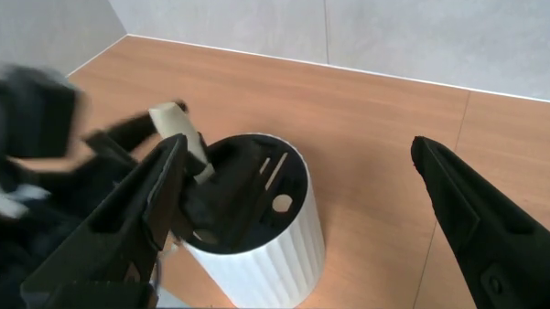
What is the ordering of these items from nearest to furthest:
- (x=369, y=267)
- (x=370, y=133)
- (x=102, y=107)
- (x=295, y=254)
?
1. (x=295, y=254)
2. (x=369, y=267)
3. (x=370, y=133)
4. (x=102, y=107)

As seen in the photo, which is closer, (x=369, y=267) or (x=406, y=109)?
(x=369, y=267)

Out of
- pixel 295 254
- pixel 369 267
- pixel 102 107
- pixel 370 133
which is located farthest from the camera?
pixel 102 107

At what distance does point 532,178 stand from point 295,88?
1.699ft

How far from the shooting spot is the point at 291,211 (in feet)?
0.95

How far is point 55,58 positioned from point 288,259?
3.410 ft

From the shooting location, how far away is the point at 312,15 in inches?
28.12

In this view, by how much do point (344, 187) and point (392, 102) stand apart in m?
0.26

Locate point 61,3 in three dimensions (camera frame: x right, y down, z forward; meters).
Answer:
(-0.658, -0.468, 0.917)

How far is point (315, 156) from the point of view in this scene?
60.0 cm

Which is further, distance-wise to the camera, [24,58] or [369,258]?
[24,58]

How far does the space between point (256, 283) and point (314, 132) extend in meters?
0.40

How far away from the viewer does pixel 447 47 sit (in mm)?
618

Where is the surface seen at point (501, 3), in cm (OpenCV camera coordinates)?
(40.6, -27.2, 52.0)

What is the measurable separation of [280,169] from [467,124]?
47.7 cm

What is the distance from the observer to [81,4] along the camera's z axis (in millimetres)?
961

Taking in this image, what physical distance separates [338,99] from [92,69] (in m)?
0.87

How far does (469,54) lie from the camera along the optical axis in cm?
60.7

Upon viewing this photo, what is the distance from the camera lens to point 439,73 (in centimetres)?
66.7

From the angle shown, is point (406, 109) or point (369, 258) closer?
point (369, 258)

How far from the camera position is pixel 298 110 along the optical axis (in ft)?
2.33

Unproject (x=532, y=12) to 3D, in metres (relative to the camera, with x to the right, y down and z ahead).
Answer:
(0.450, -0.249, 0.508)

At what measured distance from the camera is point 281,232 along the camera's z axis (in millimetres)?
277
